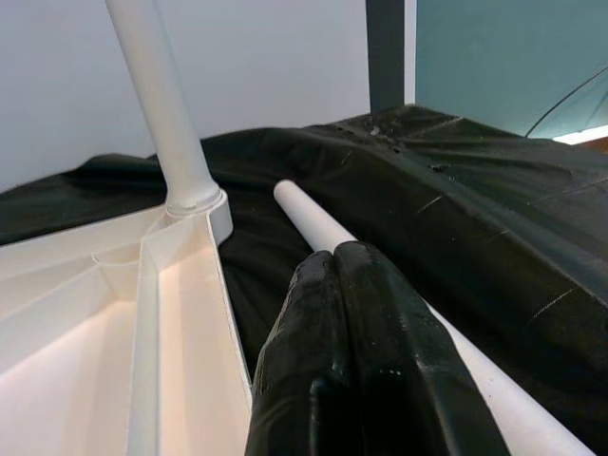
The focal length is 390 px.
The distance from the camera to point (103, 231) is 11.1in.
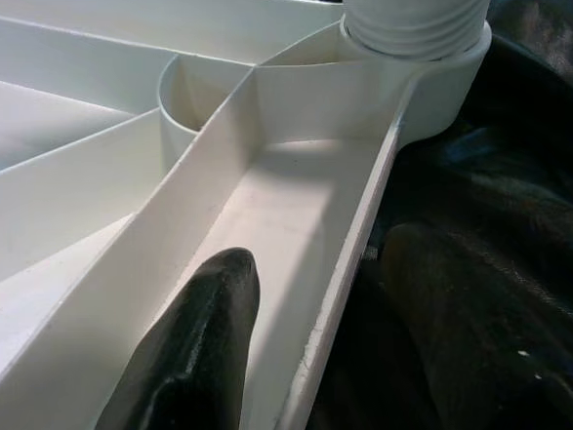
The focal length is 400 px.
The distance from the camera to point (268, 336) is 4.7in.
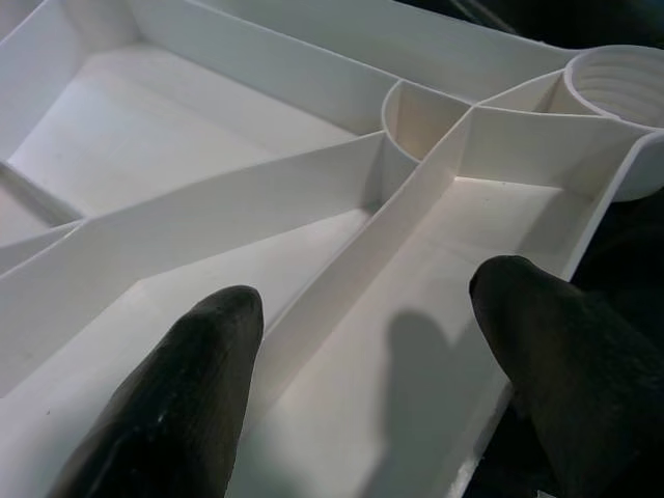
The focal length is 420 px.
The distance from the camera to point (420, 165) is 6.0in.
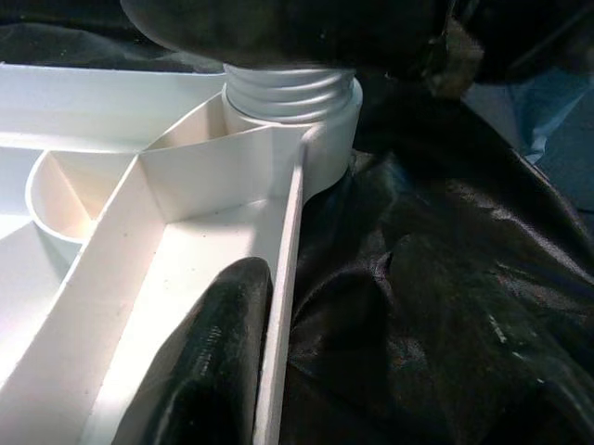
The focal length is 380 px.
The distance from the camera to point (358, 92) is 5.7in.
